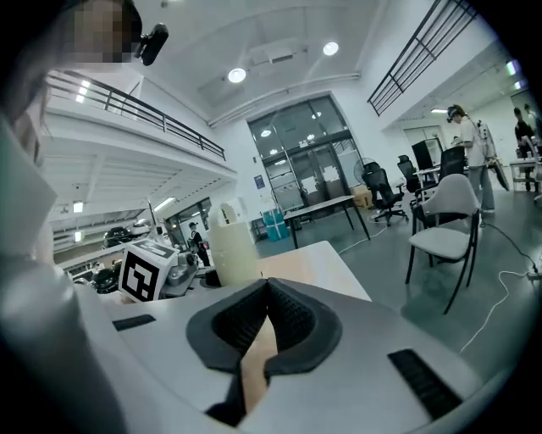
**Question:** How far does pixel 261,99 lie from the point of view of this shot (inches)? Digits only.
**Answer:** 140.8

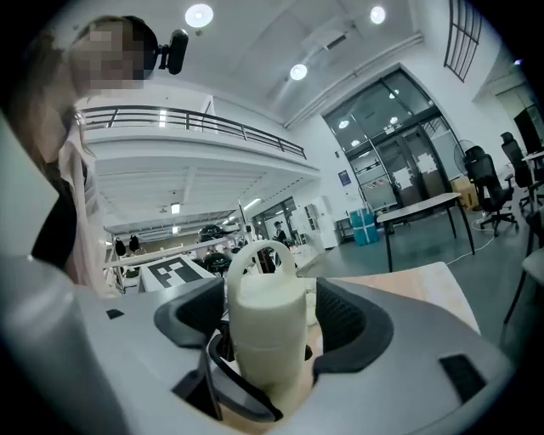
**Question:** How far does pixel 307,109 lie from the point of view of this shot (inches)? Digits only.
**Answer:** 143.5

